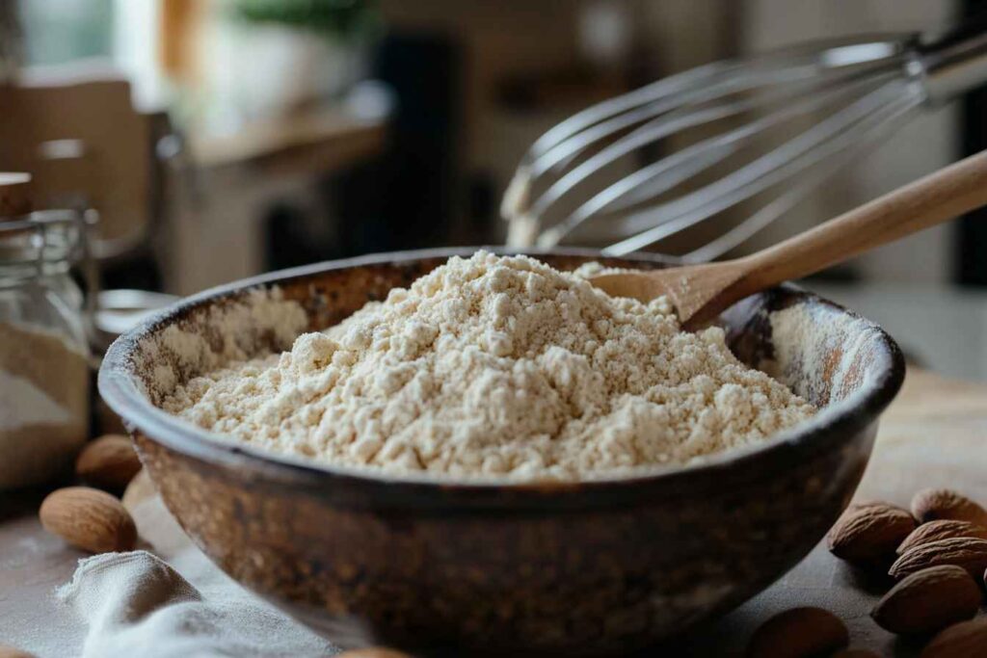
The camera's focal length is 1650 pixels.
**Question:** Depth of the flour mound from the viewer? Measure in inches. Number only.
**Answer:** 13.9

**Question:** Whats the length of the bowl rim
Measure in inches. Number only.
**Answer:** 6.0

**Question:** Next: overall length of the flour mound. Measure in inches. Number only.
**Answer:** 5.7

**Question:** How wide do my fingers need to spread to hold the almond @ 929,601? Measure in inches. Number only.
**Answer:** 0.5

**Question:** Depth of the bowl rim from the viewer? Measure in inches. Number only.
**Answer:** 12.3

**Question:** Length of the almond @ 929,601 (longest side)? Measure in inches. Number only.
**Answer:** 1.0

